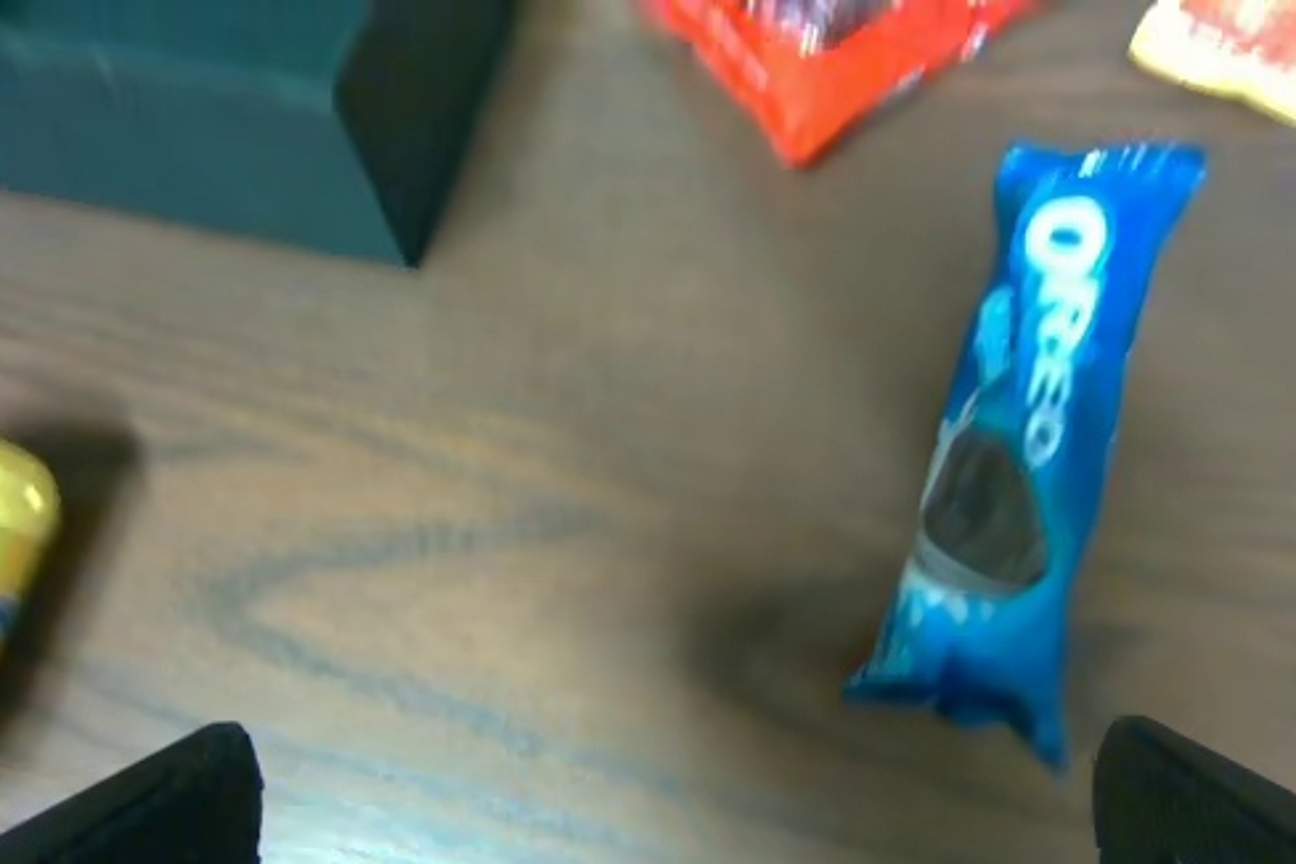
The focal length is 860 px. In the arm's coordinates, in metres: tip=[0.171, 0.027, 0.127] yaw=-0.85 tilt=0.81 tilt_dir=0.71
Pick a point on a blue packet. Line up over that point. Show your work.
Blue packet: pixel (968, 658)
Going straight down, the gripper lands at: (657, 808)
Offset right in the image: about 0.073 m
Offset up in the image: about 0.033 m
Image right, in the arm's axes = (cos(yaw), sin(yaw)) = (cos(-0.85), sin(-0.85)) = (0.660, -0.751)
Image up, in the arm's axes = (-sin(yaw), cos(yaw)) = (0.751, 0.660)
Move = offset right * image right + offset up * image up = 0.073 * (0.660, -0.751) + 0.033 * (0.751, 0.660) = (0.073, -0.033) m
Goal = tip + move = (0.171, 0.027) + (0.073, -0.033) = (0.244, -0.006) m
Length of the move = sqrt(0.073^2 + (-0.033)^2) = 0.080 m
Lined up already (within 0.02 m)? 0.080 >= 0.02, so no
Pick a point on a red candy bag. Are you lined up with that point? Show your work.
Red candy bag: pixel (809, 56)
Going straight down, the gripper lands at: (657, 808)
Offset right in the image: about 0.048 m
Offset up in the image: about 0.229 m
Image right, in the arm's axes = (cos(yaw), sin(yaw)) = (cos(-0.85), sin(-0.85)) = (0.660, -0.751)
Image up, in the arm's axes = (-sin(yaw), cos(yaw)) = (0.751, 0.660)
Move = offset right * image right + offset up * image up = 0.048 * (0.660, -0.751) + 0.229 * (0.751, 0.660) = (0.204, 0.115) m
Goal = tip + move = (0.171, 0.027) + (0.204, 0.115) = (0.375, 0.142) m
Length of the move = sqrt(0.204^2 + 0.115^2) = 0.234 m
Lined up (within 0.02 m)? 0.234 >= 0.02, so no
